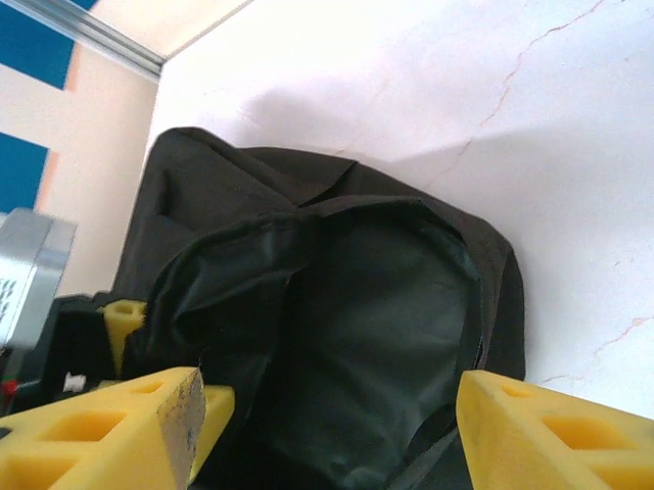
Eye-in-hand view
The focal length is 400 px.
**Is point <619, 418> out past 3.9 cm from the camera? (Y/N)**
Y

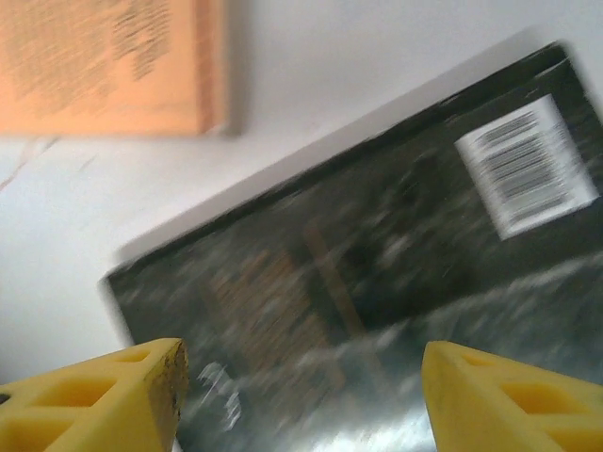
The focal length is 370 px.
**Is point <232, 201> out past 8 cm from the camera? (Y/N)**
Y

